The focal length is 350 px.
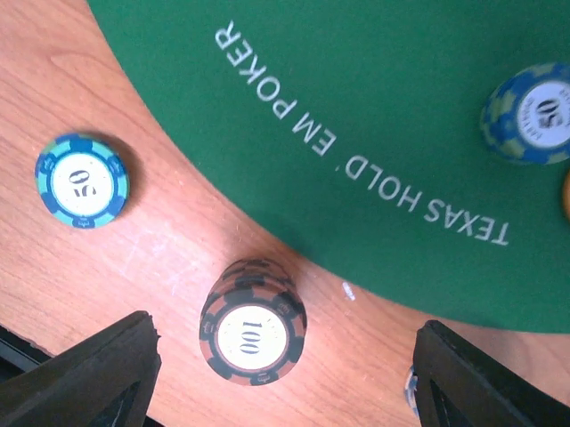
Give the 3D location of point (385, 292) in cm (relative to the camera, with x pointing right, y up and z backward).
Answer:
(4.8, -3.9, -16.9)

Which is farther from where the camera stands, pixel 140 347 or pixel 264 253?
pixel 264 253

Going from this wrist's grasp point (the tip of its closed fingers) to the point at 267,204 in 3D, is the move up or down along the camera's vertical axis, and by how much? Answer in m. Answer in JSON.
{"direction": "up", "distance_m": 0.038}

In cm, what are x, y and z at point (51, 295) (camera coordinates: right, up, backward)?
(-11.6, -4.1, -17.1)

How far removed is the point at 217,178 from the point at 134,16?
3.11 inches

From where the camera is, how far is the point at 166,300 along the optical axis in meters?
0.172

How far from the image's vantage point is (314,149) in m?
0.160

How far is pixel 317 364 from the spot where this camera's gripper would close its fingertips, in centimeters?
9.4

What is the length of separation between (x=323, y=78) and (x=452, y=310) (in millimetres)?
127

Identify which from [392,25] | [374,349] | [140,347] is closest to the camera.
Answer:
[140,347]

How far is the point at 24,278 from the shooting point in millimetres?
170

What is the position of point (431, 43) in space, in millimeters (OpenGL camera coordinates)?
(65, 75, -153)

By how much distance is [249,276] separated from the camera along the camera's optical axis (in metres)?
0.137

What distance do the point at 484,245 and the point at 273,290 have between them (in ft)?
0.348

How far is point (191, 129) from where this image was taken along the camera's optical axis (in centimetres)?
15.8

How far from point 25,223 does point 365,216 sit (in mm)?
163

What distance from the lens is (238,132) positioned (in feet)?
0.520

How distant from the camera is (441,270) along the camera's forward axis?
167mm

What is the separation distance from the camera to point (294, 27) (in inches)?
5.98

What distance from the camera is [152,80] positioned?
0.155 meters

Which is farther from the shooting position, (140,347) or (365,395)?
(365,395)

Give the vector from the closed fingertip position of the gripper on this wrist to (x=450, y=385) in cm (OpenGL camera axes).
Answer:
(3.4, -0.3, 2.2)

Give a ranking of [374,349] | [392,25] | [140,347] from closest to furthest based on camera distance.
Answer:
[140,347] < [392,25] < [374,349]

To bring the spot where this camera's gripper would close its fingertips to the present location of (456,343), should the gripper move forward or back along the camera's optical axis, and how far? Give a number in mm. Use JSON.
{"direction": "back", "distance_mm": 20}

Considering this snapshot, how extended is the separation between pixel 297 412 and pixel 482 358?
0.138 meters

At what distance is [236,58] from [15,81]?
0.333 feet
